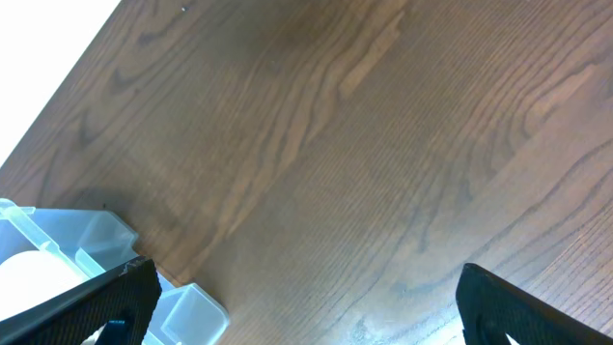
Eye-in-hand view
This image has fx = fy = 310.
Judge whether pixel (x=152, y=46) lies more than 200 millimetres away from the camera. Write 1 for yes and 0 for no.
1

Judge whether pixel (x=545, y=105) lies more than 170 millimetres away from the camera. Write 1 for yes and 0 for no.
1

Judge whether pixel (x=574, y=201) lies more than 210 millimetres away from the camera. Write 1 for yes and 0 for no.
1

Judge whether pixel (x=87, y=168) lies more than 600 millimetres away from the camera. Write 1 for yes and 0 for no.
0

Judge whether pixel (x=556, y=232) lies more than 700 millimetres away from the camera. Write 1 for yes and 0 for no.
0

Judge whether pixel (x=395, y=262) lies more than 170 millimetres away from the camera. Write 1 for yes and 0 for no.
1

